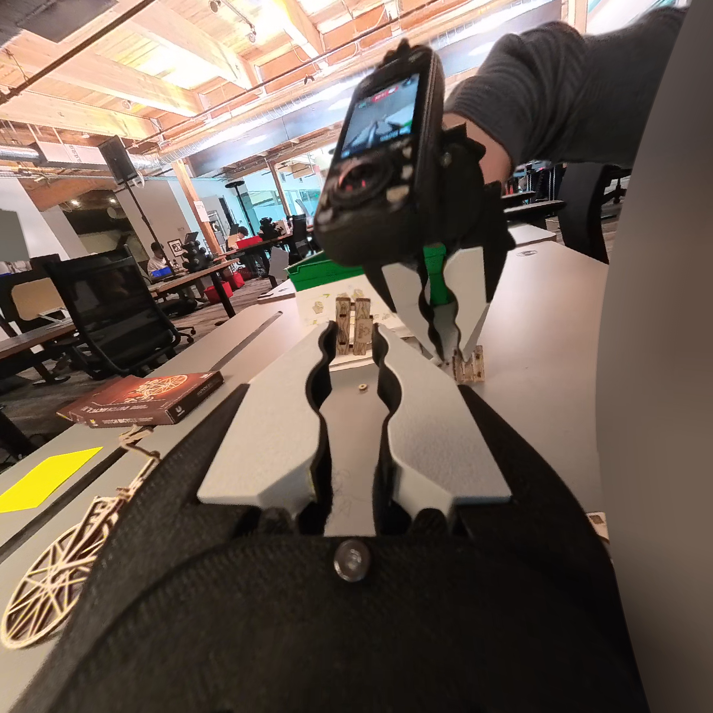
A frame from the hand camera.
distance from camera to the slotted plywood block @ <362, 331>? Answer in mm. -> 139 millimetres.
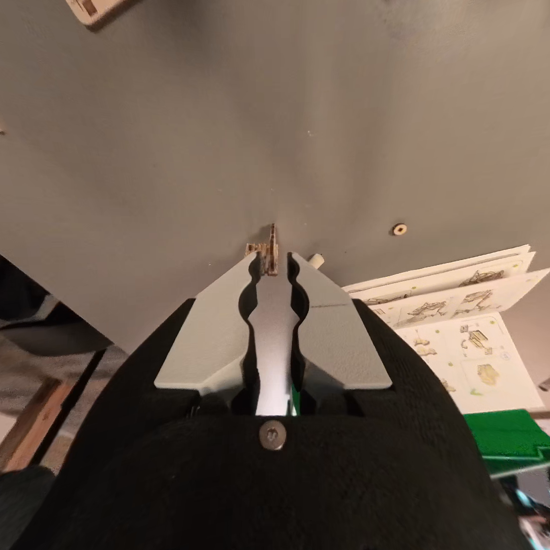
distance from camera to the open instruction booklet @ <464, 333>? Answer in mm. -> 241 millimetres.
